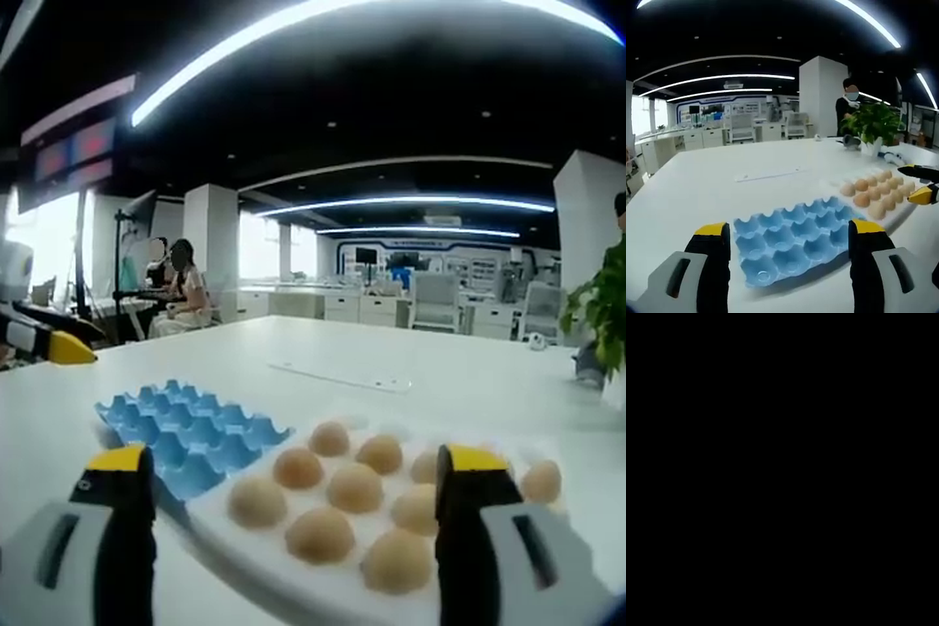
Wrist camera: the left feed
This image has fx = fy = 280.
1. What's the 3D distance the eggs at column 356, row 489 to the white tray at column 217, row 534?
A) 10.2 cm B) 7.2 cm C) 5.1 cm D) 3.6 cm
A
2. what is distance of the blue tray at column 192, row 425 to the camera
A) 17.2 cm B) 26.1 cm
B
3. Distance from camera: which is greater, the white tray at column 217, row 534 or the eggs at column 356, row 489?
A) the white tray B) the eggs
B
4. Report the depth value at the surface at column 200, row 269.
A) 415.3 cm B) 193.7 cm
A
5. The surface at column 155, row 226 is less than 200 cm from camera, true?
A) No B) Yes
A
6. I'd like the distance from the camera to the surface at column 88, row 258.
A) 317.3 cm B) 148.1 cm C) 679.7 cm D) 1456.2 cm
A
